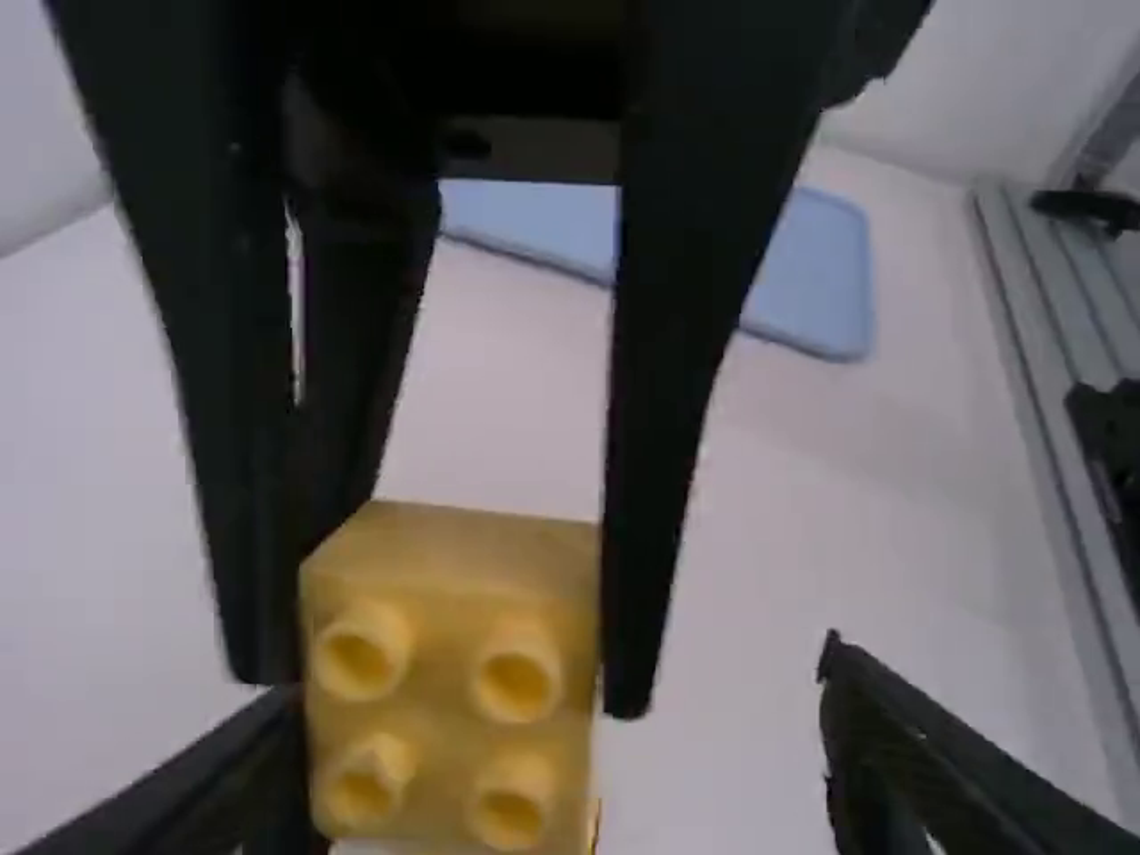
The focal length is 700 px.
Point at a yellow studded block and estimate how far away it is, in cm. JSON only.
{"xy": [449, 618], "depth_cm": 7.1}
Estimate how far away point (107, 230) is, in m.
0.470
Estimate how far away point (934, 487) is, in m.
0.445
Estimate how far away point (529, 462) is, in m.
0.394
